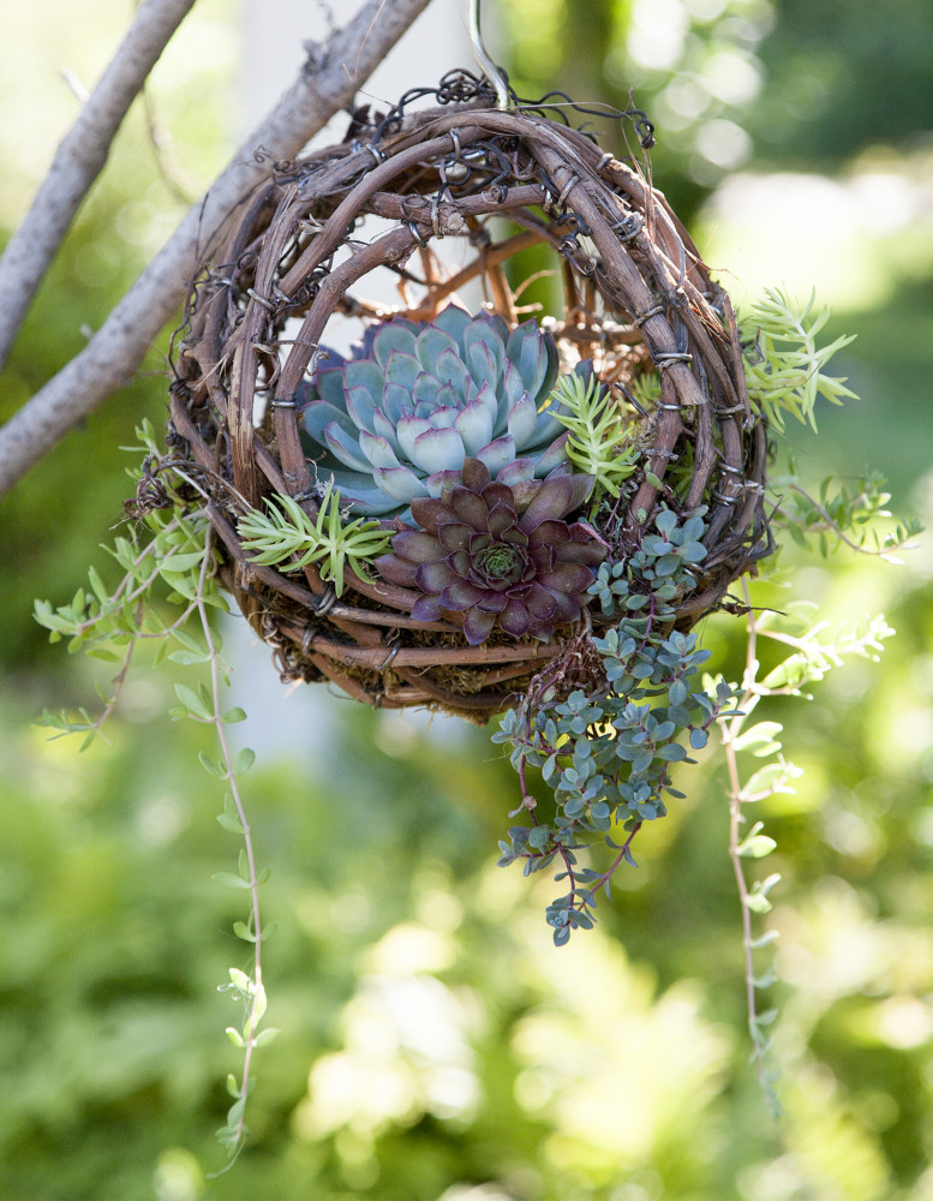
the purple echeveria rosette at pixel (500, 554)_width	8 cm.
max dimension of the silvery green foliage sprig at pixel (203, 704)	30 cm.
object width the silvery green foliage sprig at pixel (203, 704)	7 cm.
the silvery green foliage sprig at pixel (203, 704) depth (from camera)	64 cm.
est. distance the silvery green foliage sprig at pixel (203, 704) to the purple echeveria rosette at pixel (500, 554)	14 cm.
